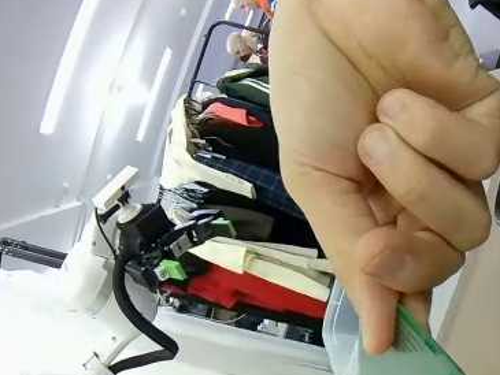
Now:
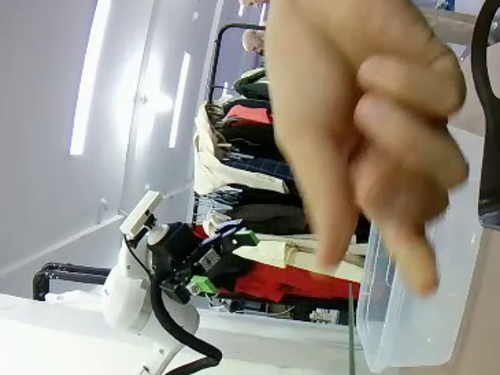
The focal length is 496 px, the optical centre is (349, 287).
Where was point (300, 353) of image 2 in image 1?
[247, 362]
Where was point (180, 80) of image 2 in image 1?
[157, 74]
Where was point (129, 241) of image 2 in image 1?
[99, 216]
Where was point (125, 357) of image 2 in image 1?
[73, 342]
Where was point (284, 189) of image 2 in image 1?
[251, 194]
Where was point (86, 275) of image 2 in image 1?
[40, 256]
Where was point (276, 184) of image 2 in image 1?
[244, 187]
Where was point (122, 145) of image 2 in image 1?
[91, 131]
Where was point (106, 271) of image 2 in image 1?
[60, 254]
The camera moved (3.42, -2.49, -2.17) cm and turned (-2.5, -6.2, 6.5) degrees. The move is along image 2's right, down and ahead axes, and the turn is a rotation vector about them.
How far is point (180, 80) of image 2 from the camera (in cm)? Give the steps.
Match in image 1: (157, 74)
Lens distortion: too large to triangulate
Estimated depth ≈ 467.1 cm
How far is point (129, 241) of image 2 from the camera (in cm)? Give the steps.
Match in image 1: (99, 216)
Lens distortion: too large to triangulate
Estimated depth ≈ 67.6 cm
